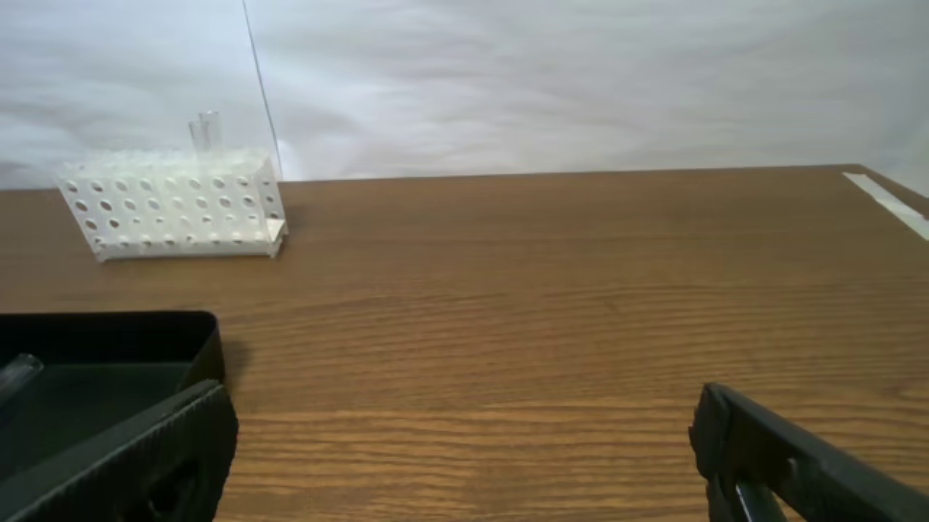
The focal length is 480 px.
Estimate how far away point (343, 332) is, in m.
0.38
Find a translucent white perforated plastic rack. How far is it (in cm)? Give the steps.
Position in the image: (163, 203)
Opposite edges: (170, 151), (173, 255)
Span in pixels = sqrt((173 - 170)^2 + (255 - 151)^2) = 104 px
Real span: about 10.1 cm
Depth = focal length * real span / span in pixels = 480 * 10.1 / 104 = 46.6 cm
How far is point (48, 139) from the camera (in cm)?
58.8
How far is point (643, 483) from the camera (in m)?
0.27
